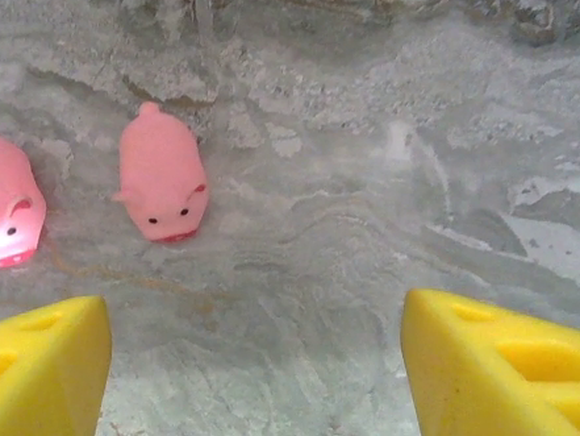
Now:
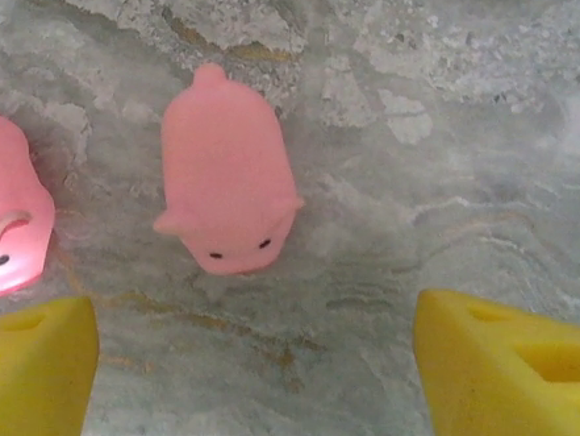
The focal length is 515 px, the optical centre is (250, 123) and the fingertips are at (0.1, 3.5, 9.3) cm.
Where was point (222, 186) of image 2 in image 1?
[156, 174]
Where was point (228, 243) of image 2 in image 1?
[160, 210]
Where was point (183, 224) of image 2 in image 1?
[130, 199]
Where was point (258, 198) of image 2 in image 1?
[179, 181]
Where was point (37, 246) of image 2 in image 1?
[34, 227]
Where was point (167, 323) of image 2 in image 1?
[123, 286]
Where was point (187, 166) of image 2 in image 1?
[133, 164]
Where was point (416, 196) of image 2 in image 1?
[293, 191]
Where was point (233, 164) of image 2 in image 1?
[163, 161]
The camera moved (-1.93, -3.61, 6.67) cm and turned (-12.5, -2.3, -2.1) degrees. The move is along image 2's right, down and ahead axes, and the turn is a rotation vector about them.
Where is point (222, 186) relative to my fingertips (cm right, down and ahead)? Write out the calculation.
In image 1: (156, 174)
Lens distortion: small
Without the rotation = (156, 174) rotated by (12.5, 2.3, 2.1) degrees = (177, 58)
Disparity in y = 58 - 186 = -128 px
Pixels from centre = 58 - 123 = -65 px
Depth = (focal length * move down - pixels from centre * move ahead) / disparity = (515 * (-3.61) - (-65) * 6.67) / (-128) = (-1859.15 - (-433.55)) / (-128) = -1425.6 / (-128) = 11.1 cm
Right of the camera = (x - centre x) * depth / focal length = (222 - 250) * 11.1 / 515 = -0.6 cm
Down from the camera = (y - centre y) * depth / focal length = (186 - 123) * 11.1 / 515 = 1.4 cm
Offset = (right, down, depth) - fingertips = (-0.6, 1.4, 11.1) - (0.1, 3.5, 9.3) = (-0.7, -2.1, 1.8) cm
Between the fingers? no
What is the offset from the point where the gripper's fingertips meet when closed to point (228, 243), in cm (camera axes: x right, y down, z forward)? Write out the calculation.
In image 1: (160, 210)
Lens distortion: small
Without the rotation = (160, 210) rotated by (12.5, 2.3, 2.1) degrees = (181, 94)
Disparity in y = 94 - 243 = -149 px
Pixels from centre = 94 - 123 = -29 px
Depth = (focal length * move down - pixels from centre * move ahead) / disparity = (515 * (-3.61) - (-29) * 6.67) / (-149) = (-1859.15 - (-193.43)) / (-149) = -1665.72 / (-149) = 11.2 cm
Right of the camera = (x - centre x) * depth / focal length = (228 - 250) * 11.2 / 515 = -0.5 cm
Down from the camera = (y - centre y) * depth / focal length = (243 - 123) * 11.2 / 515 = 2.6 cm
Offset = (right, down, depth) - fingertips = (-0.5, 2.6, 11.2) - (0.1, 3.5, 9.3) = (-0.6, -0.9, 1.9) cm
Between the fingers? no
